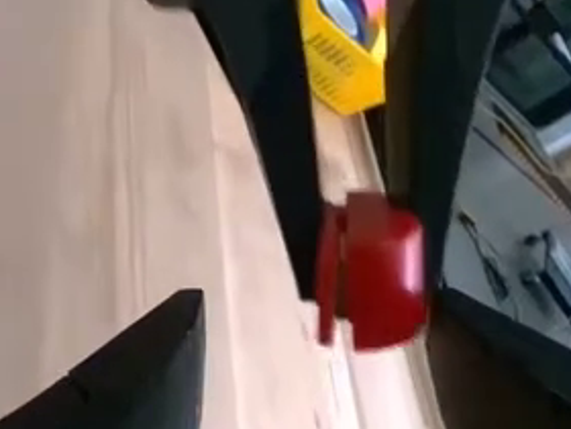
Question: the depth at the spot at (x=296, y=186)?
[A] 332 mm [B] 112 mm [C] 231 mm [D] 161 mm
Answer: B

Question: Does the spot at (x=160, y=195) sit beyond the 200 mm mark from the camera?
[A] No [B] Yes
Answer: B

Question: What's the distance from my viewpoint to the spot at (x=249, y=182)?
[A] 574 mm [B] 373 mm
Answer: B

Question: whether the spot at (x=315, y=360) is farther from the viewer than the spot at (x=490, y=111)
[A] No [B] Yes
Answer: A

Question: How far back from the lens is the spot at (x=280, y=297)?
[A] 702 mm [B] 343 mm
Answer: B

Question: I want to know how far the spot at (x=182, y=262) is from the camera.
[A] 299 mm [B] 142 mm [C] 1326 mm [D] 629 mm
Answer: A

